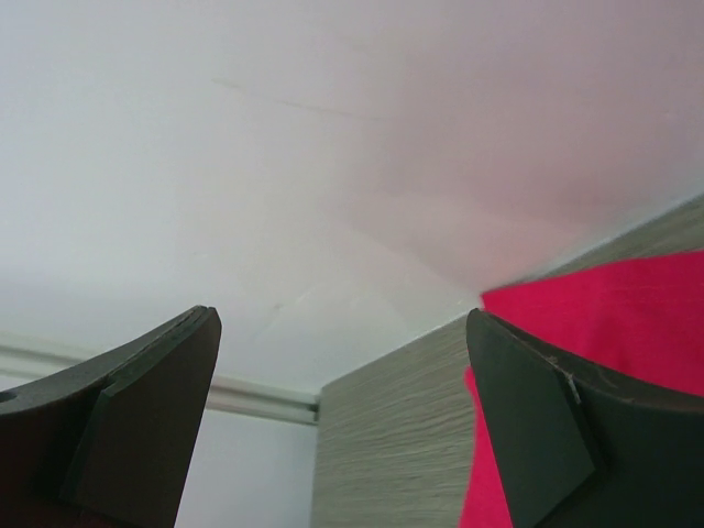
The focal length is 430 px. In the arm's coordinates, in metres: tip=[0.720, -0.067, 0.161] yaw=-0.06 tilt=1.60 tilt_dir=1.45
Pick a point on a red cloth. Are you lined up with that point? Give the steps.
Red cloth: pixel (629, 316)
Spot straight below the gripper: (591, 403)
Gap right in the image ≈ 0.036 m
Gap up in the image ≈ 0.023 m
Image right, in the arm's axes = (cos(yaw), sin(yaw)) = (cos(-0.06), sin(-0.06)) = (0.998, -0.060)
Image up, in the arm's axes = (-sin(yaw), cos(yaw)) = (0.060, 0.998)
Move = gap right × image right + gap up × image up = 0.036 × (0.998, -0.060) + 0.023 × (0.060, 0.998) = (0.037, 0.021) m
New position = tip + move = (0.720, -0.067) + (0.037, 0.021) = (0.757, -0.046) m
Distance to move = √(0.037² + 0.021²) = 0.043 m
Lined up (within 0.02 m)? 0.043 ≥ 0.02, so no
